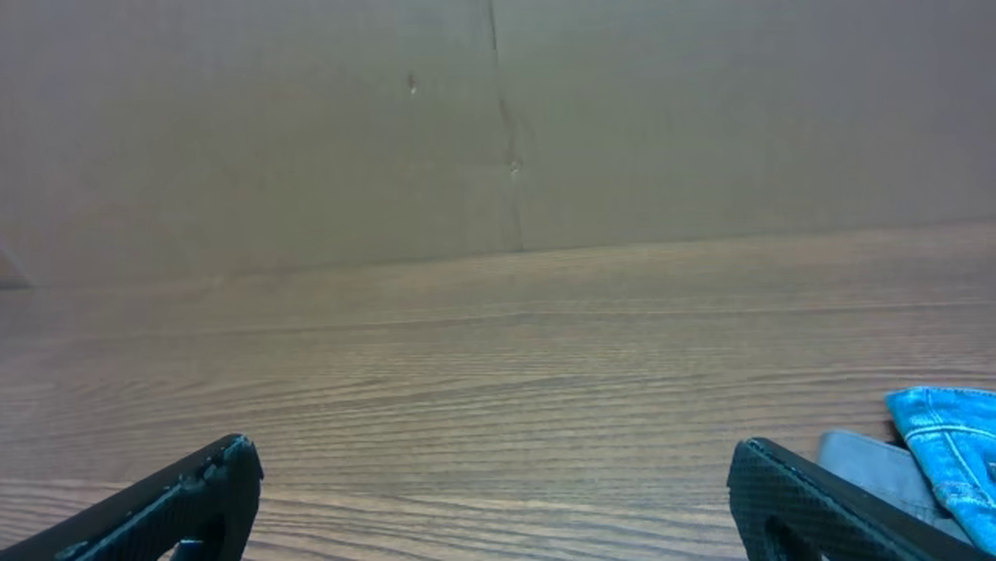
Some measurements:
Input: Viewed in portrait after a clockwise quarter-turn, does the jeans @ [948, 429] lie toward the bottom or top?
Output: bottom
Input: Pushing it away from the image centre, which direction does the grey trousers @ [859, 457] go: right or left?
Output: right
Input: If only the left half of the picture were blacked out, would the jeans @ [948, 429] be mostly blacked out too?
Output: no
